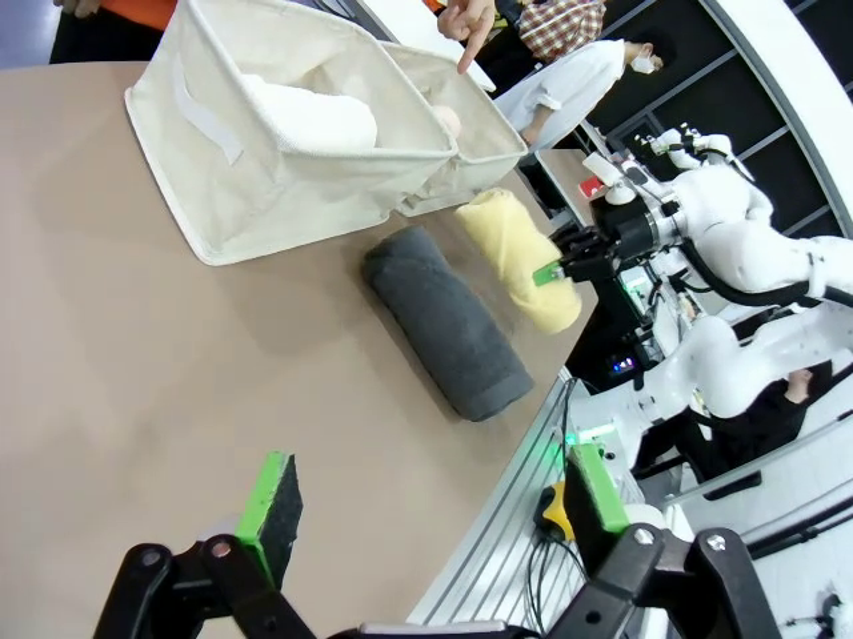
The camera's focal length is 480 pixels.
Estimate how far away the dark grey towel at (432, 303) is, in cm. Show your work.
True size ≈ 20.4 cm
Edge pixels: (387, 238), (503, 408)
Size in pixels = √((503 − 387)² + (408 − 238)²) = 206 px
Depth = focal length × true size ÷ size in pixels = 480 × 20.4 ÷ 206 = 47.5 cm
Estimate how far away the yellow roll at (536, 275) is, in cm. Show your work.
True size ≈ 21.8 cm
Edge pixels: (481, 193), (569, 325)
Size in pixels = √((569 − 481)² + (325 − 193)²) = 159 px
Depth = focal length × true size ÷ size in pixels = 480 × 21.8 ÷ 159 = 65.8 cm
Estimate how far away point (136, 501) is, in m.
0.247
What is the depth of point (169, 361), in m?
0.308
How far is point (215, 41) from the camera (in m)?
0.291
